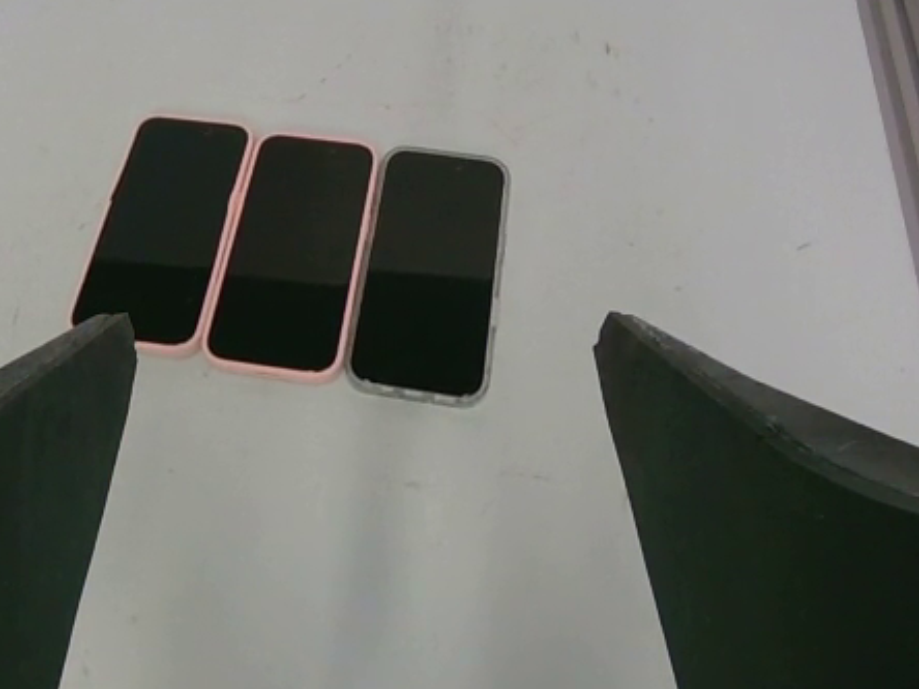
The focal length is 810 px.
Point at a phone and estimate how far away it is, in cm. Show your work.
Location: (288, 280)
Endpoints: (233, 244), (357, 267)
Size in pixels = √((357 - 233)² + (267 - 244)²) = 126 px
True size ≈ 7.1 cm
Distance = focal length · true size / size in pixels = 810 · 7.1 / 126 = 45.6 cm
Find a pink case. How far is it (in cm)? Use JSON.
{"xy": [224, 363], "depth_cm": 42.4}
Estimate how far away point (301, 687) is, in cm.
35.8
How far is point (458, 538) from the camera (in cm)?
38.8
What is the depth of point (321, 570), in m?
0.382
